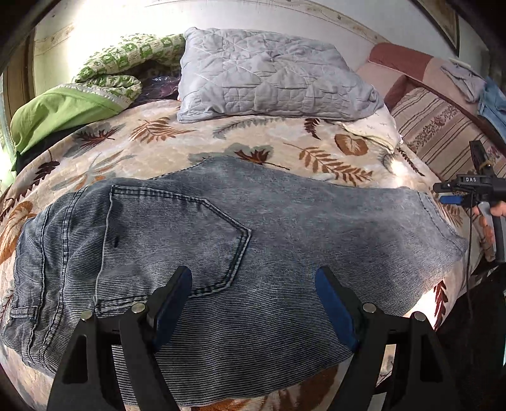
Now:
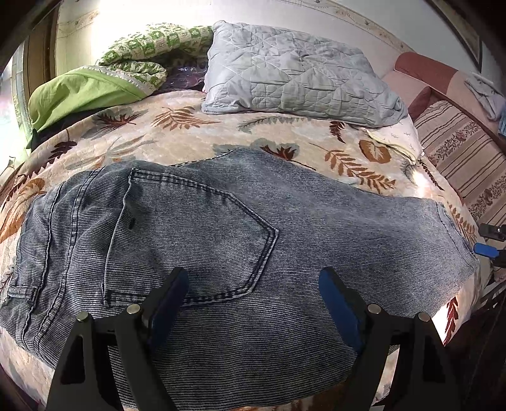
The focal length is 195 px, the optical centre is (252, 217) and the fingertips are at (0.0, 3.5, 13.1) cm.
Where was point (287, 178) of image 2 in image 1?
[259, 181]
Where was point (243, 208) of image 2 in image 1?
[217, 212]
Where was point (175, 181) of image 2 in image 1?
[152, 194]
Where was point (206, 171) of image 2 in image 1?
[181, 180]
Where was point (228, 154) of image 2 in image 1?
[202, 163]
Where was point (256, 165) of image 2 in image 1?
[229, 171]
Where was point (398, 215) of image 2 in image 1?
[373, 207]
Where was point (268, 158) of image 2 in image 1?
[240, 164]
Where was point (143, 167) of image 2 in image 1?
[122, 183]
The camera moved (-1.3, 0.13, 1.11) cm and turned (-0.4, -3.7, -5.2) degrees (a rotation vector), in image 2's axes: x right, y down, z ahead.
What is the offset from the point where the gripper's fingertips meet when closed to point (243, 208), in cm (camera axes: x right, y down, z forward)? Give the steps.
Match in image 1: (217, 212)
Lens distortion: small
With the camera's turn undone = (217, 212) rotated by (0.4, 3.7, 5.2) degrees = (230, 208)
Parallax in x = 230 - 243 = -13 px
Pixels from centre = 230 - 252 = -22 px
Depth = (focal length * move right - pixels from centre * move ahead) / parallax = (195 * (-1.3) - (-22) * 1.11) / (-13) = (-253.5 - (-24.42)) / (-13) = -229.08 / (-13) = 17.6 cm
Right of the camera = (x - centre x) * depth / focal length = (243 - 252) * 17.6 / 195 = -0.8 cm
Down from the camera = (y - centre y) * depth / focal length = (208 - 217) * 17.6 / 195 = -0.8 cm
Offset = (right, down, depth) - fingertips = (-0.8, -0.8, 17.6) - (0.0, 3.5, 13.1) = (-0.8, -4.3, 4.5) cm
Between the fingers? no
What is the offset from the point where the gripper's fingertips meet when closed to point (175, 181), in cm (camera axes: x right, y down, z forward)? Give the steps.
Match in image 1: (152, 194)
Lens distortion: too large to triangulate
Depth ≈ 16.0 cm
Right of the camera ≈ -6.7 cm
Down from the camera ≈ -3.2 cm
Offset = (right, down, depth) - fingertips = (-6.7, -3.2, 16.0) - (0.0, 3.5, 13.1) = (-6.7, -6.7, 2.9) cm
Between the fingers? no
